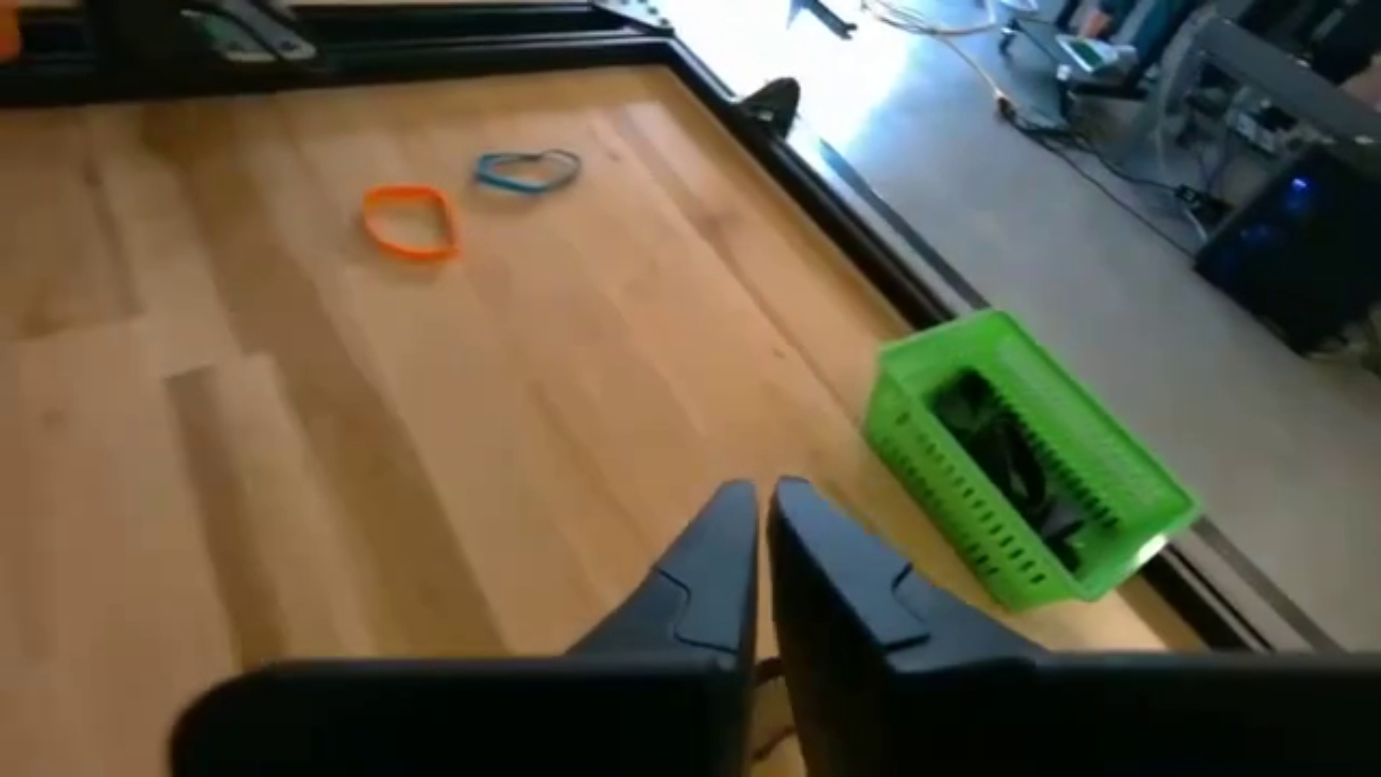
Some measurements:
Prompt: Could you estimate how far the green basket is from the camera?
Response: The green basket has a depth from the camera of 38.2 cm.

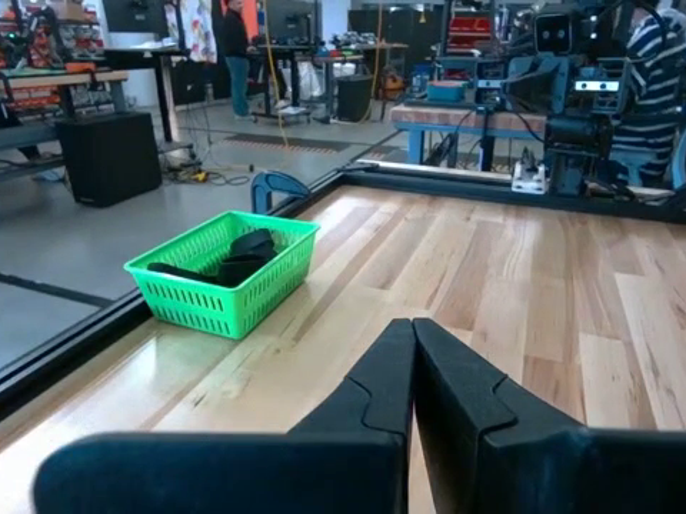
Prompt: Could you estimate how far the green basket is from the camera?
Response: The green basket has a depth from the camera of 36.3 cm.

